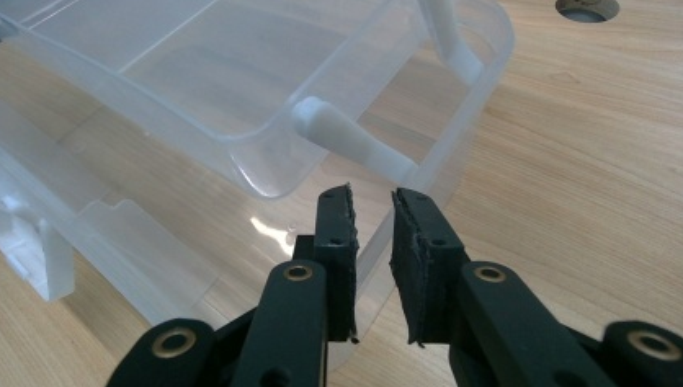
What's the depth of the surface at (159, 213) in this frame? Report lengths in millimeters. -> 247 millimeters
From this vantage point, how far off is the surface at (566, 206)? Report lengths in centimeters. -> 21.5 centimeters
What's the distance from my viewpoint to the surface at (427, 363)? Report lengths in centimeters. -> 17.9 centimeters
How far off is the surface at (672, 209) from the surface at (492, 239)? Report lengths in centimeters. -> 10.5 centimeters
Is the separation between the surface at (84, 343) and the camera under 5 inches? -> no
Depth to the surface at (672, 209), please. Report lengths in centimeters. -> 20.5 centimeters
